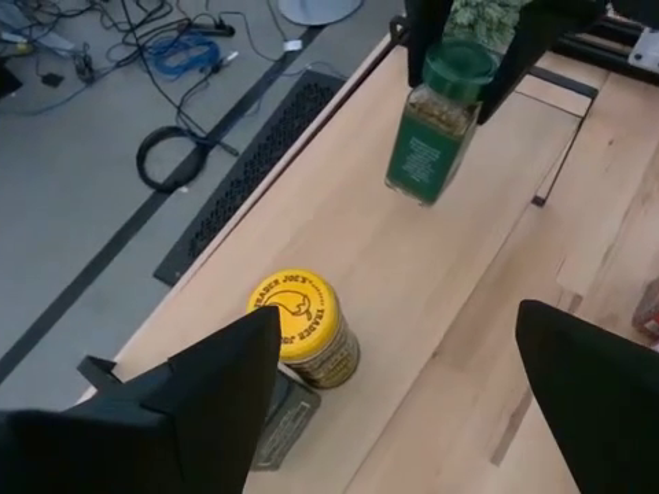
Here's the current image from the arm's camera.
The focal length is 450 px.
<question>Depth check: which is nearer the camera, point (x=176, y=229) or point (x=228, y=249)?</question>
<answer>point (x=228, y=249)</answer>
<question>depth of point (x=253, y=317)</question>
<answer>99 mm</answer>
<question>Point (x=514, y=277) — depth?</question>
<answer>476 mm</answer>
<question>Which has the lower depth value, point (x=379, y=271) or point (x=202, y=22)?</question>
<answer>point (x=379, y=271)</answer>
